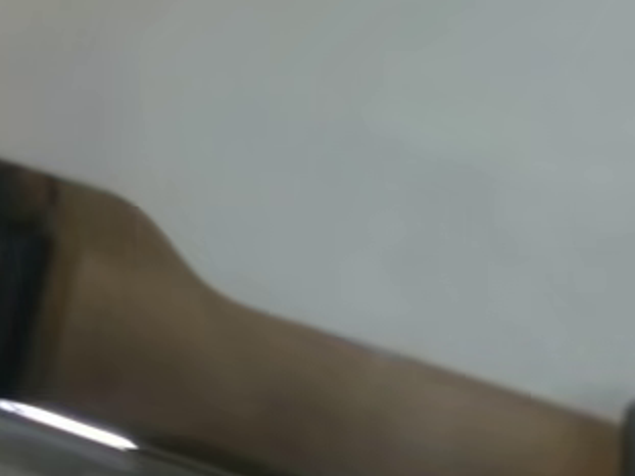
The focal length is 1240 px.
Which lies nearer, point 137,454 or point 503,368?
point 503,368

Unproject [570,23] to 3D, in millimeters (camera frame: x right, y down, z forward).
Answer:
(90, -76, 436)

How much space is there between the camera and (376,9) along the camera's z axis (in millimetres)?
448

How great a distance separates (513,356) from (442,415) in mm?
873

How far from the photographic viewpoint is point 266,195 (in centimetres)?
44.8

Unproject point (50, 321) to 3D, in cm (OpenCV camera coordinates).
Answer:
(-28.7, 8.9, 136.5)

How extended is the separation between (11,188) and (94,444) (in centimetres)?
46.7

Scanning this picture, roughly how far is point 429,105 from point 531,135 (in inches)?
1.50

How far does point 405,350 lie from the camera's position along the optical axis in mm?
433

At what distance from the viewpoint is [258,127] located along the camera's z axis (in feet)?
1.480

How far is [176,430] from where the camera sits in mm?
1334

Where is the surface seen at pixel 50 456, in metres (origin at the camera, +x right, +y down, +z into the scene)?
(-0.183, 0.150, 0.880)

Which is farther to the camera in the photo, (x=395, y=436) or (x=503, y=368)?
(x=395, y=436)

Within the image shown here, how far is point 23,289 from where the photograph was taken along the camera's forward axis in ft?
4.401

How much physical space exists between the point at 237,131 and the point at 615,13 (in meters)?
0.142

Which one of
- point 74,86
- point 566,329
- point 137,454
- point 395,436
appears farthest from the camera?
point 395,436

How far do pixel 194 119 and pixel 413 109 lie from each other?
0.080 m

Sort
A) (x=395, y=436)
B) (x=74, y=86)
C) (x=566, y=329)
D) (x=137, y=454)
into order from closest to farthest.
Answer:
(x=566, y=329), (x=74, y=86), (x=137, y=454), (x=395, y=436)

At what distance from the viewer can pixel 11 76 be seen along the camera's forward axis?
46.9 cm

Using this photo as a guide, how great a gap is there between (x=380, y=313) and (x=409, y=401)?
871 millimetres

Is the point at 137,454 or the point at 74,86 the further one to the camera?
the point at 137,454

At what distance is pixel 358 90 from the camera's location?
0.446m

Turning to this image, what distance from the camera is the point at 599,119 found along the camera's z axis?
1.412 feet
